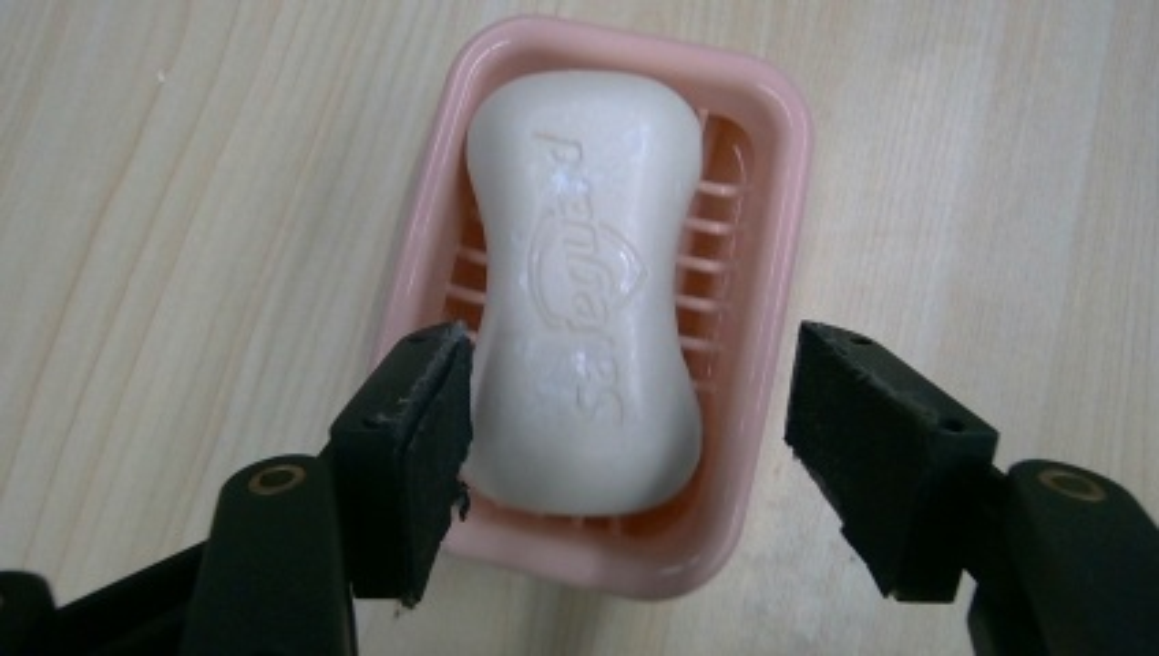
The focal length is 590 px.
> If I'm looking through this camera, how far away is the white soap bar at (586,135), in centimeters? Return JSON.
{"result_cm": 11.7}
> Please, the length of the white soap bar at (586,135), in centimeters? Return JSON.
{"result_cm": 9.0}
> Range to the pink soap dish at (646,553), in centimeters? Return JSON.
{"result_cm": 12.4}
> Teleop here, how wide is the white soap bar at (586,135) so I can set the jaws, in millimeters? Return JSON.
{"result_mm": 37}
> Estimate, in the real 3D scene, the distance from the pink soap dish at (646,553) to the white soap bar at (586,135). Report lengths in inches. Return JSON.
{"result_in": 3.4}
